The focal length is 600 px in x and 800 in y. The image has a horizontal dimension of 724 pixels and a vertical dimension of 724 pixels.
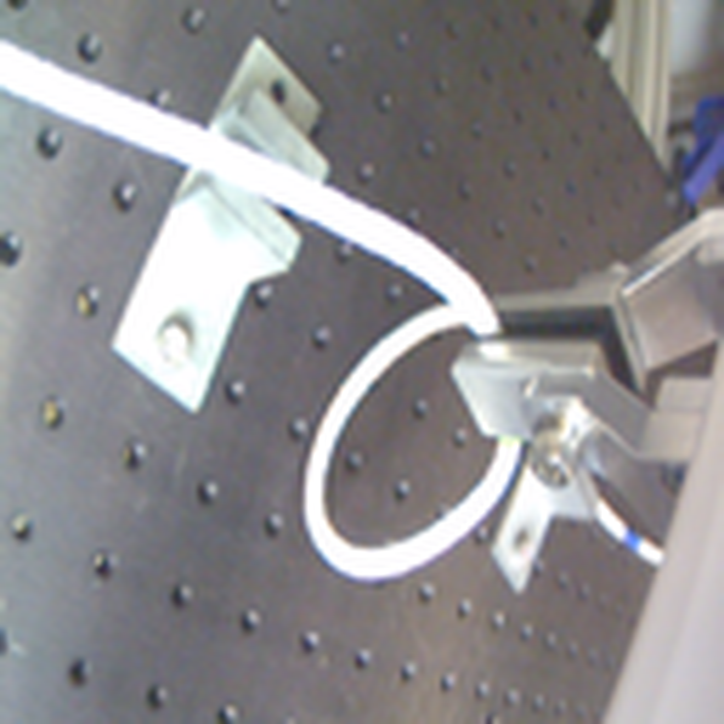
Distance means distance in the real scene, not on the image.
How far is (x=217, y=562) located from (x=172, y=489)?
0.074ft

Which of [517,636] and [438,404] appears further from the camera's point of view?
[517,636]

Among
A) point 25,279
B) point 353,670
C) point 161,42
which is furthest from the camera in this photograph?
point 353,670

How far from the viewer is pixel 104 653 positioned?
0.493 feet

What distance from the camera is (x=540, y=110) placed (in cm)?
28.1

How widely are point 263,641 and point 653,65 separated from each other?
1.834 ft

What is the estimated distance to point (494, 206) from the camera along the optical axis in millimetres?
256

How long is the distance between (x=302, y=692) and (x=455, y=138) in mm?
172

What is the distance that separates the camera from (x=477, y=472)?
247mm

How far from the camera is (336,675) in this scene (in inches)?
7.86

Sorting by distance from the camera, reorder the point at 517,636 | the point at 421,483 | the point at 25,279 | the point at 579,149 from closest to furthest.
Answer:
the point at 25,279, the point at 421,483, the point at 517,636, the point at 579,149

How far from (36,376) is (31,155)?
0.143ft

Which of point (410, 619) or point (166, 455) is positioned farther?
point (410, 619)

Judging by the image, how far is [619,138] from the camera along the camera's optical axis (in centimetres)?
33.5

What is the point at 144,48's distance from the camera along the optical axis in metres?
0.159

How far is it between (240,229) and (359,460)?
0.262 feet

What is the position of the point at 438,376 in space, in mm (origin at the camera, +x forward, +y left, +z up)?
(232, -31, -3)

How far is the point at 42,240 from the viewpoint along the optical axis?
14.2 cm

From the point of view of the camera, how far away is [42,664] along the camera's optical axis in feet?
0.457

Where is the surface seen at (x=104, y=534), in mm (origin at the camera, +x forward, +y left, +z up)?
(152, 69, -34)

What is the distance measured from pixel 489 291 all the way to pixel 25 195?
18.2 cm

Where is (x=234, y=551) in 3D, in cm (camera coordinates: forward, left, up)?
(17.7, 3.7, -4.2)

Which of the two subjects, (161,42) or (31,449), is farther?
(161,42)
